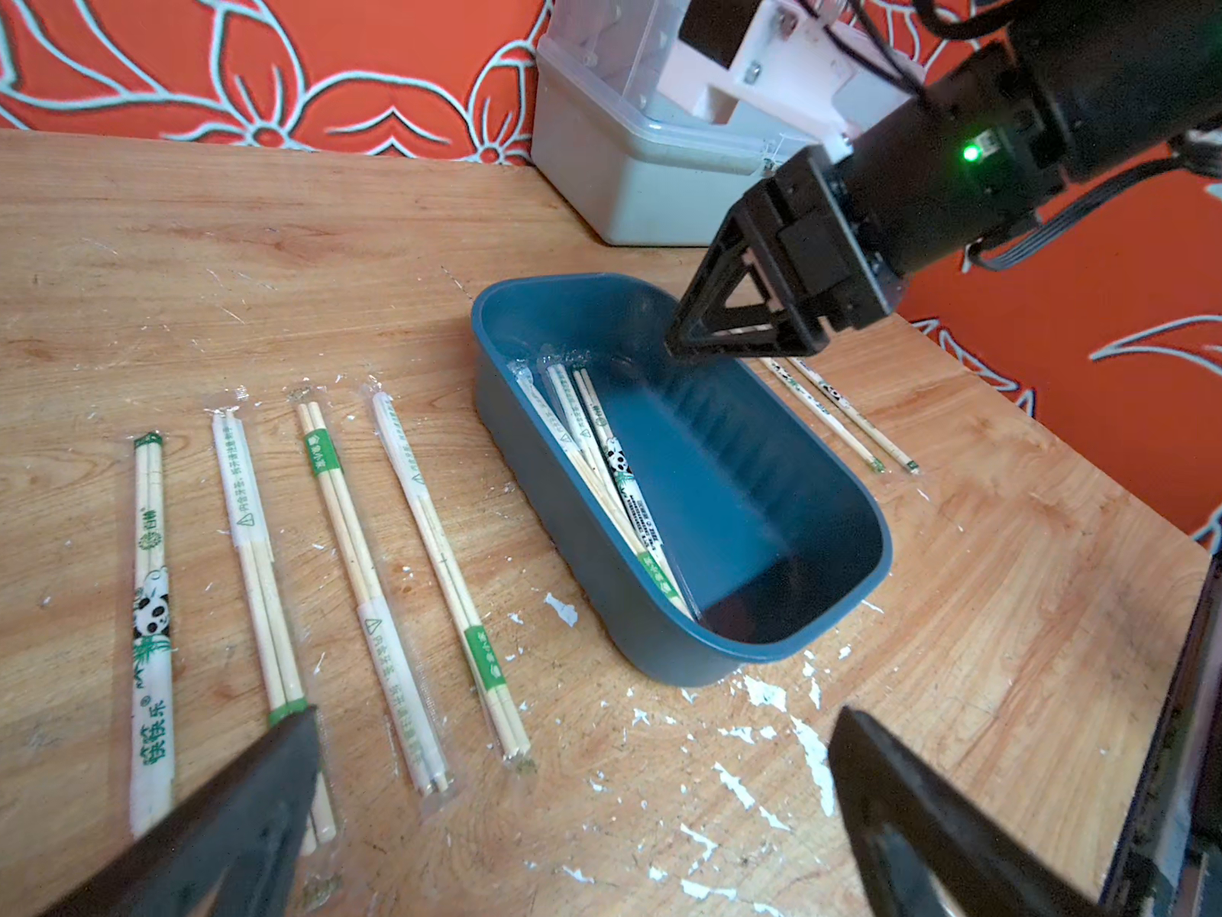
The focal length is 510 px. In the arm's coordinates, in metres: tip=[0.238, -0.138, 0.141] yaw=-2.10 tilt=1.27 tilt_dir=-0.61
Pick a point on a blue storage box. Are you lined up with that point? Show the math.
Blue storage box: at (777, 542)
Spot straight below the gripper: (469, 861)
Offset right in the image ~ 0.170 m
Offset up in the image ~ 0.155 m
Image right, in the arm's axes = (cos(yaw), sin(yaw)) = (cos(-2.10), sin(-2.10)) = (-0.505, -0.863)
Image up, in the arm's axes = (-sin(yaw), cos(yaw)) = (0.863, -0.505)
Move = offset right * image right + offset up * image up = 0.170 * (-0.505, -0.863) + 0.155 * (0.863, -0.505) = (0.048, -0.225) m
New position = tip + move = (0.238, -0.138) + (0.048, -0.225) = (0.286, -0.363) m
Distance to move = sqrt(0.048**2 + (-0.225)**2) = 0.230 m
Lined up (within 0.02 m)? 0.230 >= 0.02, so no
